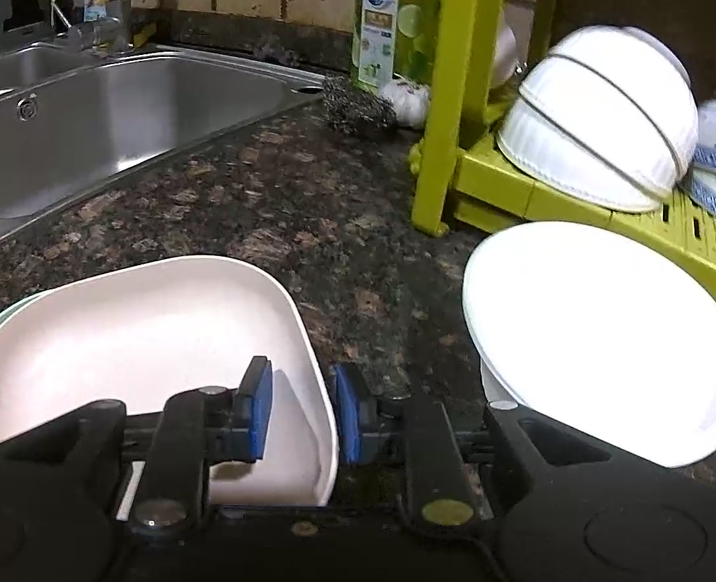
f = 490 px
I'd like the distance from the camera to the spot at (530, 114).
26.1 centimeters
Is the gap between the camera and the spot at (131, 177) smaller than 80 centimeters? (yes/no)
yes
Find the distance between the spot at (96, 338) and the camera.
16.9 centimeters
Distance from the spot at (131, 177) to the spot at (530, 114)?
28.7 centimeters
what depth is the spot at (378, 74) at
48.5 centimeters
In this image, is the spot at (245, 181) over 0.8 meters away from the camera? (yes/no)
no
